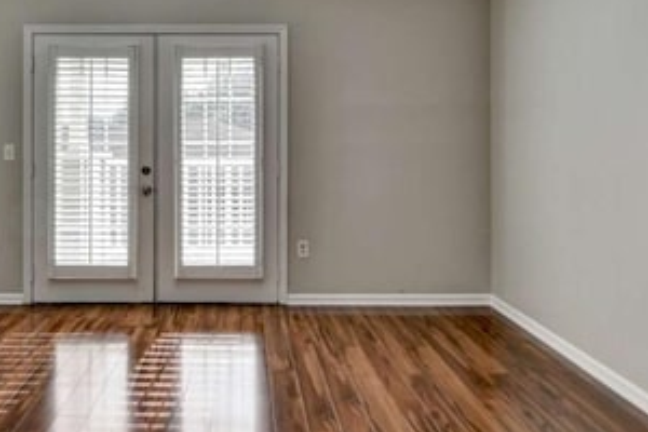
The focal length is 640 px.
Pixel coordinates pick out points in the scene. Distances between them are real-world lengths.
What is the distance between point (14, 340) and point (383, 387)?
2.26m

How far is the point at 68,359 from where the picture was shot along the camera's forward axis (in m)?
3.59

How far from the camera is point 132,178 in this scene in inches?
180

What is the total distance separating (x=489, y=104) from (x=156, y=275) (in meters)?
2.78

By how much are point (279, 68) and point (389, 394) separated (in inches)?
95.7

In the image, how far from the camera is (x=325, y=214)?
15.7 feet

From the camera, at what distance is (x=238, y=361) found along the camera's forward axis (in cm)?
366

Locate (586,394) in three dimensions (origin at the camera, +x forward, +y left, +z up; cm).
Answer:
(342, -127, -85)

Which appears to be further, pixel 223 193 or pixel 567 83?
pixel 223 193

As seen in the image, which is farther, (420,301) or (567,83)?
(420,301)

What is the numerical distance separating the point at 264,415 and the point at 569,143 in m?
2.28

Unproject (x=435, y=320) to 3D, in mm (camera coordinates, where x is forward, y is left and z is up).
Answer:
(4600, -743, -694)

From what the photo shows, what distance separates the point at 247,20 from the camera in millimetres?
4562

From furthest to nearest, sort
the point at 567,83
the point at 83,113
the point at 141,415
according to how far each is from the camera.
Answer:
1. the point at 83,113
2. the point at 567,83
3. the point at 141,415

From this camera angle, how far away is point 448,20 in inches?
185

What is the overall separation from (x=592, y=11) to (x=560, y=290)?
161 centimetres

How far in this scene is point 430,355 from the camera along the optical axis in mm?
3875

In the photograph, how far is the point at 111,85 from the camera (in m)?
4.48

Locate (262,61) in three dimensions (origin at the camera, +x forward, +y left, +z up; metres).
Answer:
(4.56, 0.46, 1.15)

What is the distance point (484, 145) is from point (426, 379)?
6.66 ft

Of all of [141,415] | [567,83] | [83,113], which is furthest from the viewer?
[83,113]

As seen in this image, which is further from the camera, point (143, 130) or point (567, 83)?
point (143, 130)

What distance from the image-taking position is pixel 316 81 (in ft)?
15.3
